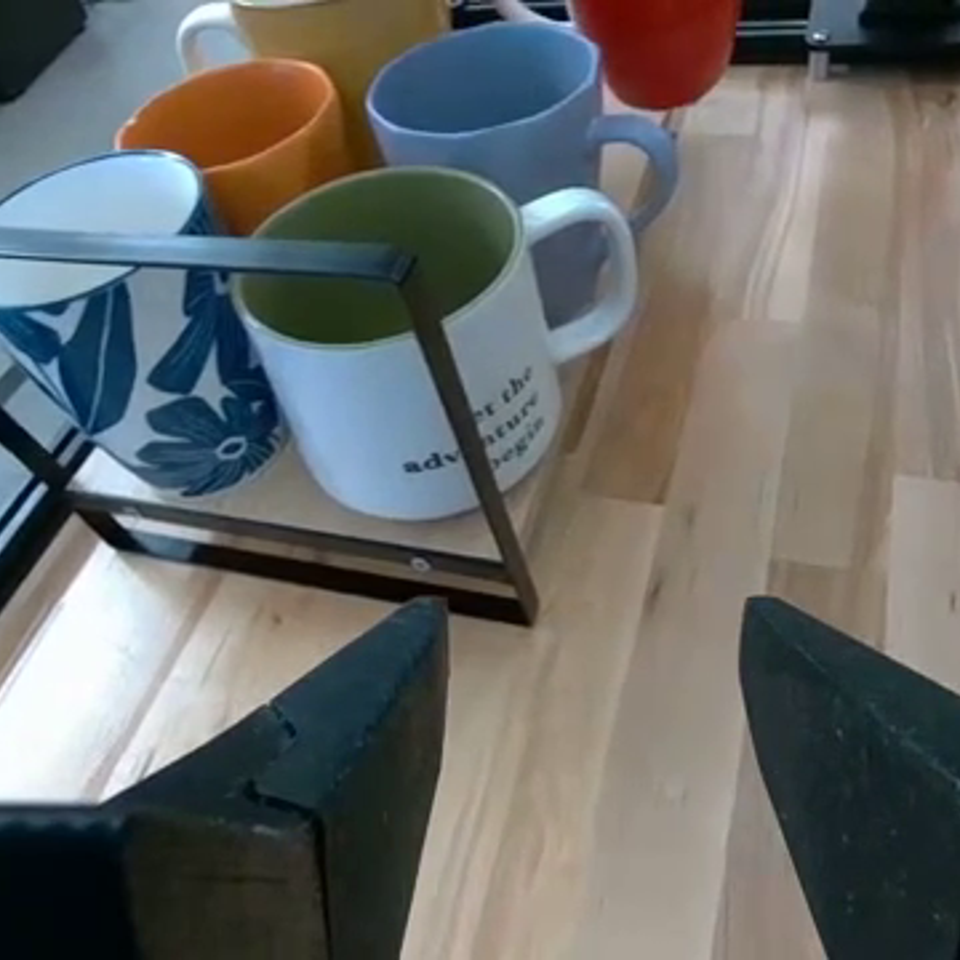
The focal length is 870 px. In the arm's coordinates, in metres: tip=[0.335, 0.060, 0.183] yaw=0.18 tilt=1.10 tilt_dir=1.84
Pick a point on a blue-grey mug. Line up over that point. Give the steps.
Blue-grey mug: at (489, 94)
Spot straight below the gripper: below the picture
Gap right in the picture ≈ -0.037 m
Gap up in the picture ≈ 0.298 m
Picture right, in the arm's axes = (cos(yaw), sin(yaw)) = (cos(0.18), sin(0.18)) = (0.984, 0.179)
Picture up, in the arm's axes = (-sin(yaw), cos(yaw)) = (-0.179, 0.984)
Move = gap right × picture right + gap up × picture up = -0.037 × (0.984, 0.179) + 0.298 × (-0.179, 0.984) = (-0.090, 0.287) m
Target = tip + move = (0.335, 0.060) + (-0.090, 0.287) = (0.245, 0.347) m
Distance to move = √((-0.090)² + 0.287²) = 0.301 m
Lined up before moving (within 0.02 m)? 0.301 ≥ 0.02, so no
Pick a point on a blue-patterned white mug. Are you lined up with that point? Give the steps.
Blue-patterned white mug: at (124, 334)
Spot straight below the gripper: below the picture
Gap right in the picture ≈ -0.146 m
Gap up in the picture ≈ 0.156 m
Picture right, in the arm's axes = (cos(yaw), sin(yaw)) = (cos(0.18), sin(0.18)) = (0.984, 0.179)
Picture up, in the arm's axes = (-sin(yaw), cos(yaw)) = (-0.179, 0.984)
Move = gap right × picture right + gap up × picture up = -0.146 × (0.984, 0.179) + 0.156 × (-0.179, 0.984) = (-0.172, 0.127) m
Target = tip + move = (0.335, 0.060) + (-0.172, 0.127) = (0.163, 0.187) m
Distance to move = √((-0.172)² + 0.127²) = 0.214 m
Lined up (within 0.02 m)? 0.214 ≥ 0.02, so no
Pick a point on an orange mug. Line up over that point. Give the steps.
Orange mug: at (246, 118)
Spot straight below the gripper: below the picture
Gap right in the picture ≈ -0.140 m
Gap up in the picture ≈ 0.299 m
Picture right, in the arm's axes = (cos(yaw), sin(yaw)) = (cos(0.18), sin(0.18)) = (0.984, 0.179)
Picture up, in the arm's axes = (-sin(yaw), cos(yaw)) = (-0.179, 0.984)
Move = gap right × picture right + gap up × picture up = -0.140 × (0.984, 0.179) + 0.299 × (-0.179, 0.984) = (-0.191, 0.269) m
Target = tip + move = (0.335, 0.060) + (-0.191, 0.269) = (0.144, 0.329) m
Distance to move = √((-0.191)² + 0.269²) = 0.330 m
Lined up before moving (within 0.02 m)? 0.330 ≥ 0.02, so no
